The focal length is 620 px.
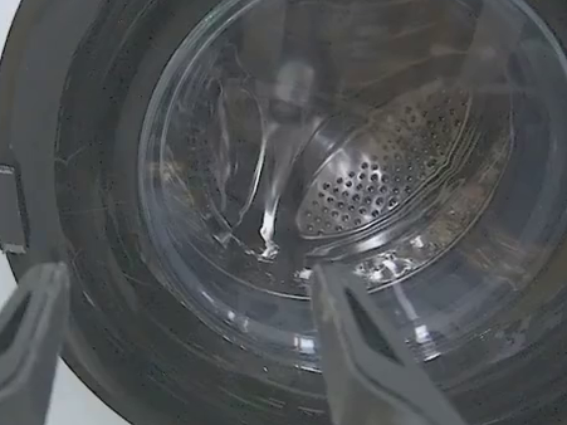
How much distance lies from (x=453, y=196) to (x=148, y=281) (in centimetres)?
24.1

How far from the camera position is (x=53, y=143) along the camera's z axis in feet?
1.277

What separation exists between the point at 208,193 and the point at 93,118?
11.0 centimetres

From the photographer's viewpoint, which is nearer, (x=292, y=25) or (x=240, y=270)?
(x=292, y=25)

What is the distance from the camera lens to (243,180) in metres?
0.476

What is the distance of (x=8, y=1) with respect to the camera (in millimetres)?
380

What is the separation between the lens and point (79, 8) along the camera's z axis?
14.12 inches

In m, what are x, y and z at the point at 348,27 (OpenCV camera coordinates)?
(0.041, -0.122, 0.422)

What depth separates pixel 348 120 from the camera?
18.29 inches

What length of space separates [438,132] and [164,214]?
0.212m

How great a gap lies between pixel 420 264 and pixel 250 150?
165 millimetres

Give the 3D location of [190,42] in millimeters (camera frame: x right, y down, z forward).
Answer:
(-62, -112, 407)

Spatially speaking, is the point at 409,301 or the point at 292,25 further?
the point at 409,301

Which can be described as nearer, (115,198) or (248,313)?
(115,198)

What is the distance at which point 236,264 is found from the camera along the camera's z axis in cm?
50.0

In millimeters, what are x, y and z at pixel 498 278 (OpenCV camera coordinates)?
(162, 51, 493)

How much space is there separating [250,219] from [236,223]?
0.037 feet

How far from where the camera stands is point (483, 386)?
468mm

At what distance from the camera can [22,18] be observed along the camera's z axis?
1.174 ft

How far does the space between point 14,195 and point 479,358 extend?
352 millimetres

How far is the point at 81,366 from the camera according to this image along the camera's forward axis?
1.440 ft
